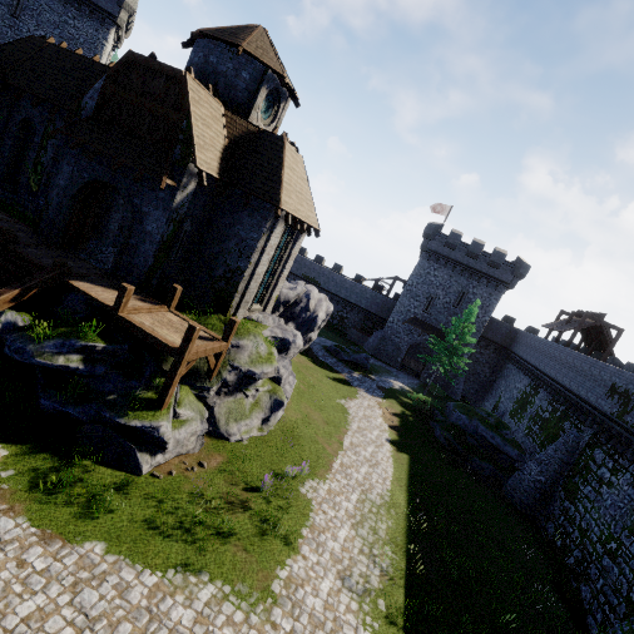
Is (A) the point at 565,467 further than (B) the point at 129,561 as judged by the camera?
Yes

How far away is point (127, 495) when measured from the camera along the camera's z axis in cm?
1199

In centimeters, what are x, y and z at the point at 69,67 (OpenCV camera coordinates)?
(-1396, -1411, 2145)

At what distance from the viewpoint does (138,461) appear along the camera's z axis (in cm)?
1293

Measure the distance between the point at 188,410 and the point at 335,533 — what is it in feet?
23.2

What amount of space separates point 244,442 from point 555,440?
72.1ft

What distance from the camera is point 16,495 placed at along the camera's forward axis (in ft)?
33.7

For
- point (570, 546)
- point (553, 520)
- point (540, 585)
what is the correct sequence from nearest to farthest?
point (540, 585), point (570, 546), point (553, 520)

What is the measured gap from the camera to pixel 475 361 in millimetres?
49835

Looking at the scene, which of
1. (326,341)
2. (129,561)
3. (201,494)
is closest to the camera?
(129,561)

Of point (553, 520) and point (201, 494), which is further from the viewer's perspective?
point (553, 520)

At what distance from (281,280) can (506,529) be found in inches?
714

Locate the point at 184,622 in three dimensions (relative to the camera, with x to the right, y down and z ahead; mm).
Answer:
(-3102, 7097, 9475)

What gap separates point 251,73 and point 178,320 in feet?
40.9

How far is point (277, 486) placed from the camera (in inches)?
625

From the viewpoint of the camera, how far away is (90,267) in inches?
669

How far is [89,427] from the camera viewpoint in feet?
40.9

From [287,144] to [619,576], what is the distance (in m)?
23.8

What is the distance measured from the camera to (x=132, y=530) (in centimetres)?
1099

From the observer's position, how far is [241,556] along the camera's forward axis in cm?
1195

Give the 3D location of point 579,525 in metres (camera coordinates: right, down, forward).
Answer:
(13.29, 10.55, 21.46)

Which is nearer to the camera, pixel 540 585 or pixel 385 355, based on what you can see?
pixel 540 585

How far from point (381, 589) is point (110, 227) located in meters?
20.2
